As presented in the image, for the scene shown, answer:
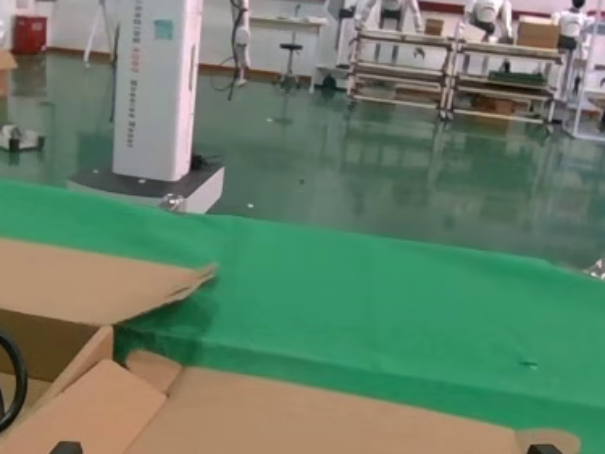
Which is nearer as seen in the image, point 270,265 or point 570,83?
point 270,265

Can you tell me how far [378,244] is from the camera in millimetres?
772

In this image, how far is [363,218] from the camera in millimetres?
3333

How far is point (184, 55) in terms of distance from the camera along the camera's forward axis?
2.449 metres

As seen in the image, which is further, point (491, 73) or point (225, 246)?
point (491, 73)

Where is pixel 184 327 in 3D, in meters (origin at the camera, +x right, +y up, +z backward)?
(-0.100, -0.084, -0.533)

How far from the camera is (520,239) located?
10.970 feet

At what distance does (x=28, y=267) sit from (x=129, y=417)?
10.39 inches

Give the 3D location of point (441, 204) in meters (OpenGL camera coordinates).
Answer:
(0.799, 0.134, -3.735)

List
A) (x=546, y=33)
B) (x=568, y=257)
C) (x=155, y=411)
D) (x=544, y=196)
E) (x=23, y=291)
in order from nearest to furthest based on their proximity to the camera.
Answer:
(x=155, y=411)
(x=23, y=291)
(x=568, y=257)
(x=544, y=196)
(x=546, y=33)

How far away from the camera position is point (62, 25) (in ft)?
22.783

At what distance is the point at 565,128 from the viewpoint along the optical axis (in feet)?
20.906

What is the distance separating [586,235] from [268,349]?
11.201ft

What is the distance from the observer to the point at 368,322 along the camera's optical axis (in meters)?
0.588

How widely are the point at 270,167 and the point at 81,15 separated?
4.199 meters

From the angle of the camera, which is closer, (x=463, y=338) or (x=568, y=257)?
(x=463, y=338)

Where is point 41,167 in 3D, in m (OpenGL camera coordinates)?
(-1.489, 0.339, -3.489)

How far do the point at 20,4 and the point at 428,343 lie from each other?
726.5cm

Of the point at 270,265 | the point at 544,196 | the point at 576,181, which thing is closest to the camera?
the point at 270,265

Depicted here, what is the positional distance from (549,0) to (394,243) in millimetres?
6483

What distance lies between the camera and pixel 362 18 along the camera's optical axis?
251.12 inches

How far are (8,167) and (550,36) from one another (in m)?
5.088

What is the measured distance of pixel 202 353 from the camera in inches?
19.67
